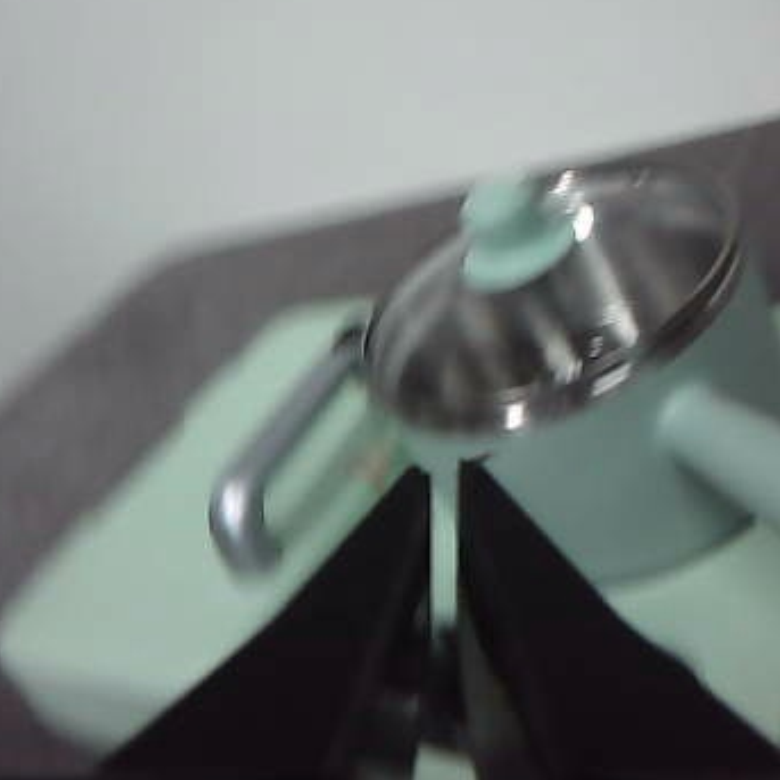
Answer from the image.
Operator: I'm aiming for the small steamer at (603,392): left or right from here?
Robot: Right for the small steamer at (603,392).
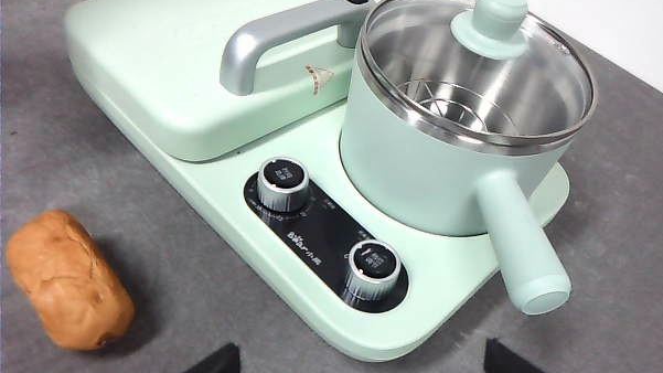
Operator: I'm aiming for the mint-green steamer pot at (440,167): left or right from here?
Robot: Right for the mint-green steamer pot at (440,167).
